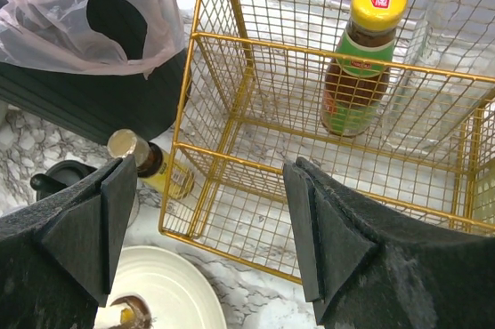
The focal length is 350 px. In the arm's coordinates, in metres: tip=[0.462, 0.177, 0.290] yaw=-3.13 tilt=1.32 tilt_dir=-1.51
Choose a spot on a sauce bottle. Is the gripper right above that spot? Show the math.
Sauce bottle: pixel (376, 13)
Going straight down, the gripper lands at: (269, 240)
Gap right in the image: about 0.093 m
Gap up in the image: about 0.103 m
Image right, in the arm's axes = (cos(yaw), sin(yaw)) = (cos(-3.13), sin(-3.13)) = (-1.000, -0.012)
Image up, in the arm's axes = (-sin(yaw), cos(yaw)) = (0.012, -1.000)
Move = gap right * image right + gap up * image up = 0.093 * (-1.000, -0.012) + 0.103 * (0.012, -1.000) = (-0.092, -0.104) m
Goal = tip + move = (0.462, 0.177) + (-0.092, -0.104) = (0.370, 0.073) m
Length of the move = sqrt((-0.092)^2 + (-0.104)^2) = 0.139 m
Lined up (within 0.02 m)? 0.139 >= 0.02, so no
